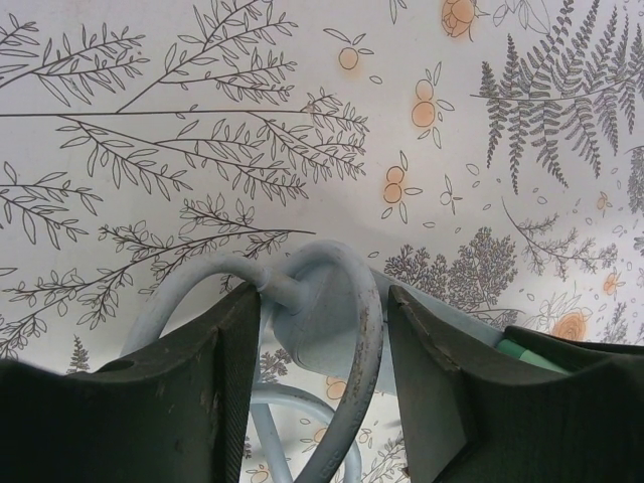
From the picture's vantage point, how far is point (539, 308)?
0.806 feet

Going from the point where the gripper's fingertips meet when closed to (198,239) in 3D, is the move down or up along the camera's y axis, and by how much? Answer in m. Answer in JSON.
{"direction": "up", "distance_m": 0.020}

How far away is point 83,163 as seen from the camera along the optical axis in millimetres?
122

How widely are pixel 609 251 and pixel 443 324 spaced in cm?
23.6

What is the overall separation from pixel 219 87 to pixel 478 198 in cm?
13.6

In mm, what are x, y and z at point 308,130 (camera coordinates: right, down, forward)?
(-4, -43, 152)

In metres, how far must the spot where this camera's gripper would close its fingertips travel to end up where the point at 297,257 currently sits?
0.02

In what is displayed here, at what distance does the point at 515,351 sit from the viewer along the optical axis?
17.9 cm

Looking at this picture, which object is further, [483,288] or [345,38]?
[483,288]

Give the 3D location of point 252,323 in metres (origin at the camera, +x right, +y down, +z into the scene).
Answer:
(-0.021, 0.026, 0.124)

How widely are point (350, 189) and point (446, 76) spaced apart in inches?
2.66

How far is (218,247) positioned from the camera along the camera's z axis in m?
0.15

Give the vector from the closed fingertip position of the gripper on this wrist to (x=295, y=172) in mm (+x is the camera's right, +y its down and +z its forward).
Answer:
(-10, -46, 4)

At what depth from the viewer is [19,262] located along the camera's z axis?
0.396 ft

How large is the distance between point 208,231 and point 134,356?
0.229 feet

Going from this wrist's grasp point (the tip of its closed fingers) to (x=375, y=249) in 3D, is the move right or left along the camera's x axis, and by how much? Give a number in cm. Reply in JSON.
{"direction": "right", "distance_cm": 2.5}

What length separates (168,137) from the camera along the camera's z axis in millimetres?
131

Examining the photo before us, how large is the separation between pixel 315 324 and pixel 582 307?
21.9 cm

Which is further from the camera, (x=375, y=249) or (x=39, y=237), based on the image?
(x=375, y=249)

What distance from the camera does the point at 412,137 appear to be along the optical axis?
17.3 centimetres

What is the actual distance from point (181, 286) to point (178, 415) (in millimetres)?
77

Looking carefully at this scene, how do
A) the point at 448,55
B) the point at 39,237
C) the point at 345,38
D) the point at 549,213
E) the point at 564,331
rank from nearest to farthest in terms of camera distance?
1. the point at 39,237
2. the point at 345,38
3. the point at 448,55
4. the point at 549,213
5. the point at 564,331

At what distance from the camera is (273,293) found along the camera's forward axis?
0.15 m

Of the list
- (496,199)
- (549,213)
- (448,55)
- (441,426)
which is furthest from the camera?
(549,213)

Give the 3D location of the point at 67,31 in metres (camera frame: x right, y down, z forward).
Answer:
(-0.072, -0.061, 0.113)

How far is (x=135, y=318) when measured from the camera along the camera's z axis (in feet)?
0.46

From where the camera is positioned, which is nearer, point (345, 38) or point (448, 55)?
point (345, 38)
